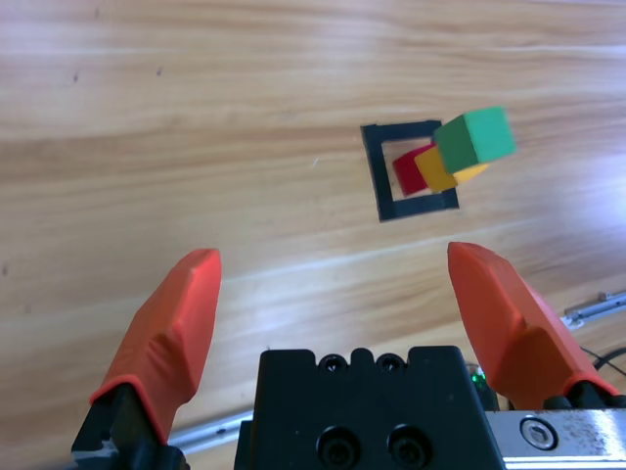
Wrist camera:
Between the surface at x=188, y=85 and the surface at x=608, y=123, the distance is 21.4 inches.
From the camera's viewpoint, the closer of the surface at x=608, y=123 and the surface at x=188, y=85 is the surface at x=188, y=85.
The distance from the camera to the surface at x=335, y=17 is 16.1 inches.
